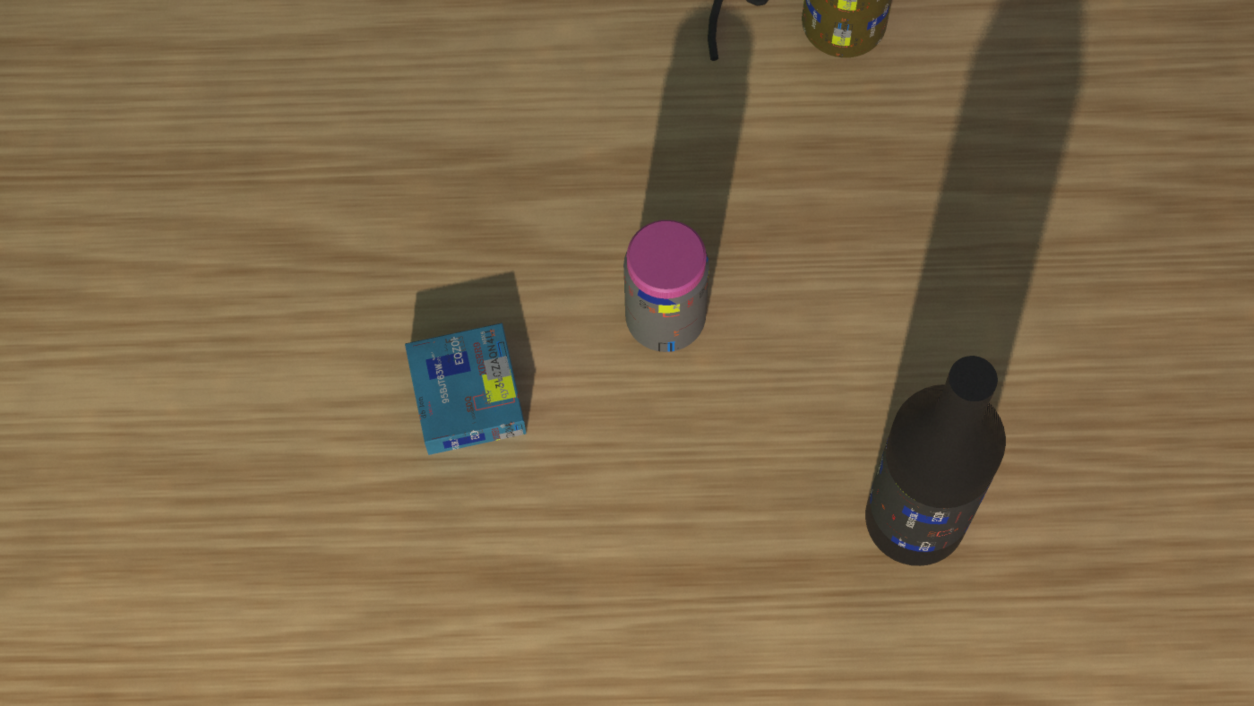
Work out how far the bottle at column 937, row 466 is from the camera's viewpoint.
~136 cm

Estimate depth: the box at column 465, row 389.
~158 cm

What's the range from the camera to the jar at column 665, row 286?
~151 cm

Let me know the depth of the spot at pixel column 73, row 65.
~171 cm

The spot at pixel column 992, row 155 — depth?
~167 cm

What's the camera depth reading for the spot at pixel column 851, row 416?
~160 cm

